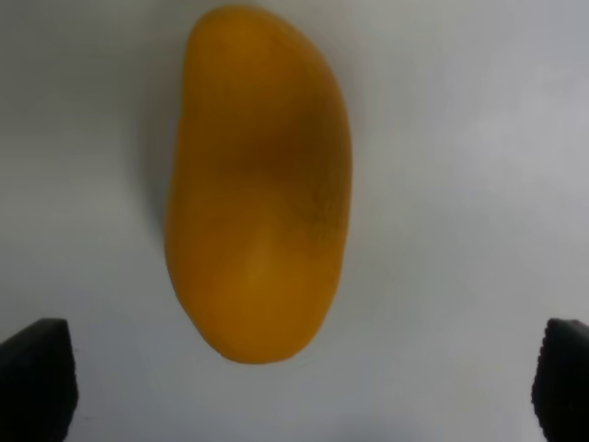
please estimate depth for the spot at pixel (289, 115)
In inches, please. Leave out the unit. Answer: 6.2
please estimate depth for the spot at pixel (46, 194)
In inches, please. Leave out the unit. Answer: 8.5
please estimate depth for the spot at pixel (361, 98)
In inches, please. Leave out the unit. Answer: 7.7
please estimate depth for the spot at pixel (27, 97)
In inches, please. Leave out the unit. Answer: 8.0
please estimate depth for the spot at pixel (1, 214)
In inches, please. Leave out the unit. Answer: 8.7
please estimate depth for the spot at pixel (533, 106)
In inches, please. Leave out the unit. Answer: 7.6
